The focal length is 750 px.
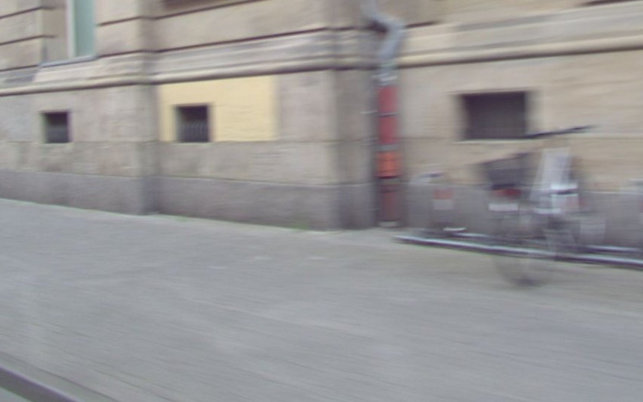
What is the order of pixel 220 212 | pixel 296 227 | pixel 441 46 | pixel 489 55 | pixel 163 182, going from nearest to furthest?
pixel 489 55 < pixel 441 46 < pixel 296 227 < pixel 220 212 < pixel 163 182

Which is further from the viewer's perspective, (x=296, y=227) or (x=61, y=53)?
(x=61, y=53)

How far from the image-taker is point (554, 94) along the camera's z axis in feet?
22.7

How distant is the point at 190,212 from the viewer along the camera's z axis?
988 centimetres

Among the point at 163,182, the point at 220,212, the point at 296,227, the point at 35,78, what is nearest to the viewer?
the point at 296,227

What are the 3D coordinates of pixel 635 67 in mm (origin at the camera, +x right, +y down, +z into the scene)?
(2747, -1126, 6361)

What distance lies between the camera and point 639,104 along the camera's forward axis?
6.37m

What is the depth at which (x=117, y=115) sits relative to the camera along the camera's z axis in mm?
10449

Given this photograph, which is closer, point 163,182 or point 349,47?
point 349,47

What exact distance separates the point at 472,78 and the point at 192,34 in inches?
166

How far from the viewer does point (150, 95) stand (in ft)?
33.5

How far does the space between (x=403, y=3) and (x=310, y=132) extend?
1787mm

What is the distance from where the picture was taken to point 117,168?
1050cm

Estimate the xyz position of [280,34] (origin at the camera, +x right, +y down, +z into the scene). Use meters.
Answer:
(-0.49, -1.94, 8.84)

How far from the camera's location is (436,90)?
7828 millimetres

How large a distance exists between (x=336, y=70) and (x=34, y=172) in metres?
6.43

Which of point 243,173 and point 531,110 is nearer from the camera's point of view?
point 531,110

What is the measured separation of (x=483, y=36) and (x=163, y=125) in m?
4.66

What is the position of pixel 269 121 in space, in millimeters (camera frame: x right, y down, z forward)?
(-603, -900, 8697)

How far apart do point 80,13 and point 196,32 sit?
3.66 metres

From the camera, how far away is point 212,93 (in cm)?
937

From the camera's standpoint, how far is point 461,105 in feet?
25.3

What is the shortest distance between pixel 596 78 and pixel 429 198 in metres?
2.18
